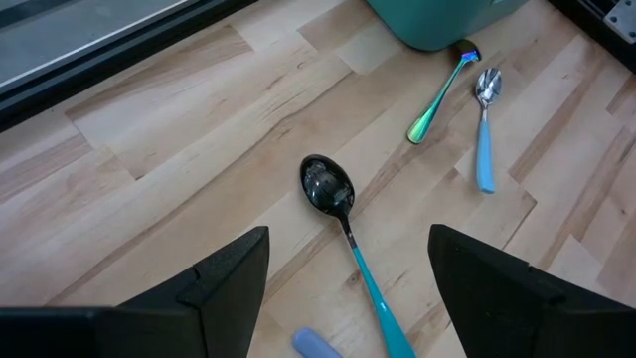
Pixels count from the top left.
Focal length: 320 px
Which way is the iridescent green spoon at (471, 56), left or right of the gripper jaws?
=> right
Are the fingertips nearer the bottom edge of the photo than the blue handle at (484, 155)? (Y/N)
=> Y
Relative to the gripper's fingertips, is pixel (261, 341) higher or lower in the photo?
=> lower
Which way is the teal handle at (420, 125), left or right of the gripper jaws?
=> right
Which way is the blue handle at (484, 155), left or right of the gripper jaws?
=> right
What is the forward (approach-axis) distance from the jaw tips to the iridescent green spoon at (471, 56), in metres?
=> 0.300 m
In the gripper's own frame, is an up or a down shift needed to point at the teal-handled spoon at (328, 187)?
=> down
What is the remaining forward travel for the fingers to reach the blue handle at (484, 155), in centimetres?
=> 21.8 cm
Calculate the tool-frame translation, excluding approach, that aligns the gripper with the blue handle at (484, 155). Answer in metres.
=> right: 0.155 m, down: 0.031 m
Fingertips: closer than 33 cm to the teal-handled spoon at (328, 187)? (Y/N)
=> Y
